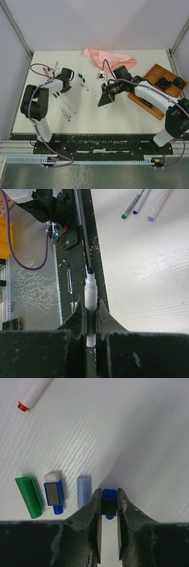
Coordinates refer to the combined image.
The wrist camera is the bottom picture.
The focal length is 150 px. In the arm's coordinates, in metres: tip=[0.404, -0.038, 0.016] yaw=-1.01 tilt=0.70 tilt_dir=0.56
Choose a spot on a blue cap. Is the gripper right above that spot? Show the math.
Blue cap: at (110, 494)
Going straight down, the gripper lands at: (109, 491)
Error right in the picture ≈ 0.001 m
Error up in the picture ≈ 0.002 m
Picture right, in the arm's axes = (cos(yaw), sin(yaw)) = (cos(-1.01), sin(-1.01)) = (0.532, -0.847)
Picture up, in the arm's axes = (-sin(yaw), cos(yaw)) = (0.847, 0.532)
Move = error right × picture right + error up × picture up = 0.001 × (0.532, -0.847) + 0.002 × (0.847, 0.532) = (0.002, 0.000) m
Target = tip + move = (0.404, -0.038) + (0.002, 0.000) = (0.406, -0.038) m
Length of the move = √(0.002² + 0.000²) = 0.002 m
Lined up (within 0.02 m)? 0.002 < 0.02, so yes
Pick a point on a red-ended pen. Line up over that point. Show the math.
Red-ended pen: at (33, 394)
Going straight down, the gripper lands at: (109, 491)
Error right in the picture ≈ -0.062 m
Error up in the picture ≈ 0.087 m
Picture right, in the arm's axes = (cos(yaw), sin(yaw)) = (cos(-1.01), sin(-1.01)) = (0.532, -0.847)
Picture up, in the arm's axes = (-sin(yaw), cos(yaw)) = (0.847, 0.532)
Move = error right × picture right + error up × picture up = -0.062 × (0.532, -0.847) + 0.087 × (0.847, 0.532) = (0.041, 0.099) m
Target = tip + move = (0.404, -0.038) + (0.041, 0.099) = (0.445, 0.061) m
Length of the move = √(0.041² + 0.099²) = 0.107 m
Lined up before moving (within 0.02 m)? 0.107 ≥ 0.02, so no
